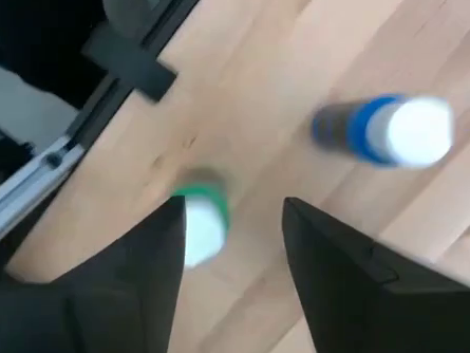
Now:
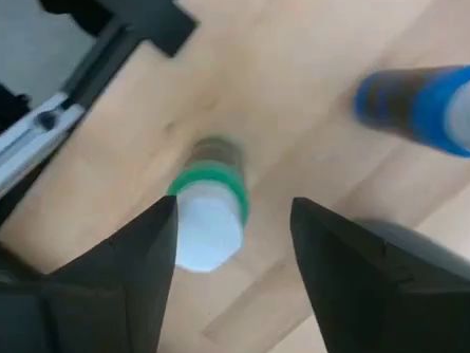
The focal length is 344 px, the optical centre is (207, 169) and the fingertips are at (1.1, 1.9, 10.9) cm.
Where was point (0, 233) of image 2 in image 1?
[12, 261]
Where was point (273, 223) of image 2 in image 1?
[253, 240]
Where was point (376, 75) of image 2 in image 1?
[325, 108]
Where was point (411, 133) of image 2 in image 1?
[351, 153]
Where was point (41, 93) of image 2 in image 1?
[42, 141]
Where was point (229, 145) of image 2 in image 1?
[211, 174]
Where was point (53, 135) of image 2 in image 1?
[58, 172]
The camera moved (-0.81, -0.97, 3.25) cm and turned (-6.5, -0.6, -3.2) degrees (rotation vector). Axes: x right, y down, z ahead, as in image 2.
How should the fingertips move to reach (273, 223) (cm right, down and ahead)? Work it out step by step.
Same point in image 1: (253, 240)
Lens distortion: small
With the camera's turn undone = (253, 240) rotated by (6.5, 0.6, 3.2) degrees = (253, 203)
Parallax in x = 253 - 273 = -20 px
Pixels from centre = 253 - 207 = 46 px
Depth = (focal length × move right - pixels from centre × move ahead) / parallax = (344 × (-0.81) - 46 × 3.25) / (-20) = (-278.64 - 149.5) / (-20) = -428.14 / (-20) = 21.4 cm
Right of the camera = (x - centre x) × depth / focal length = (273 - 207) × 21.4 / 344 = 4.1 cm
Down from the camera = (y - centre y) × depth / focal length = (223 - 169) × 21.4 / 344 = 3.4 cm
From the fingertips = (right, down, depth) - fingertips = (4.1, 3.4, 21.4) - (1.1, 1.9, 10.9) = (3.0, 1.5, 10.5) cm
Between the fingers? no
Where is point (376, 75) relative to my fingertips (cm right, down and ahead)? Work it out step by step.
Same point in image 1: (325, 108)
Lens distortion: small
With the camera's turn undone = (325, 108) rotated by (6.5, 0.6, 3.2) degrees = (337, 74)
Parallax in x = 337 - 376 = -39 px
Pixels from centre = 337 - 207 = 130 px
Depth = (focal length × move right - pixels from centre × move ahead) / parallax = (344 × (-0.81) - 130 × 3.25) / (-39) = (-278.64 - 422.5) / (-39) = -701.14 / (-39) = 18.0 cm
Right of the camera = (x - centre x) × depth / focal length = (376 - 207) × 18.0 / 344 = 8.8 cm
Down from the camera = (y - centre y) × depth / focal length = (75 - 169) × 18.0 / 344 = -4.9 cm
From the fingertips = (right, down, depth) - fingertips = (8.8, -4.9, 18.0) - (1.1, 1.9, 10.9) = (7.7, -6.8, 7.1) cm
Between the fingers? no
